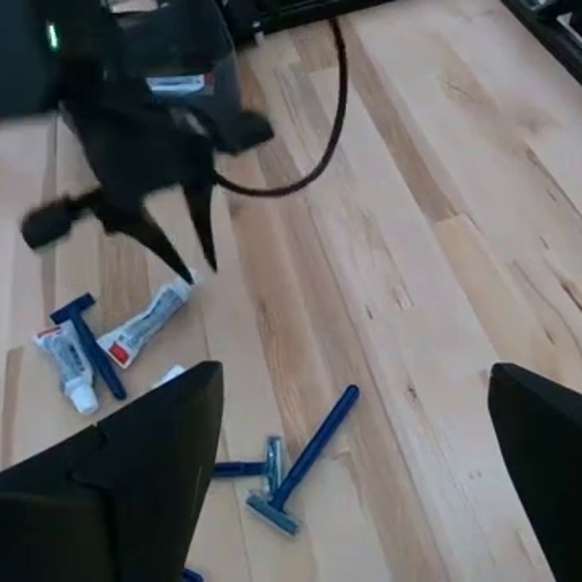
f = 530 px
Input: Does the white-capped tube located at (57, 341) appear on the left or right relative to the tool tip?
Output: left
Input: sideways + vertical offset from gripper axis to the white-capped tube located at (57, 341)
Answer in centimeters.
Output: 22.7 cm to the left, 14.2 cm down
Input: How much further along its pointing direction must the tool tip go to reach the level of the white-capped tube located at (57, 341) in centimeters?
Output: around 31.1 cm
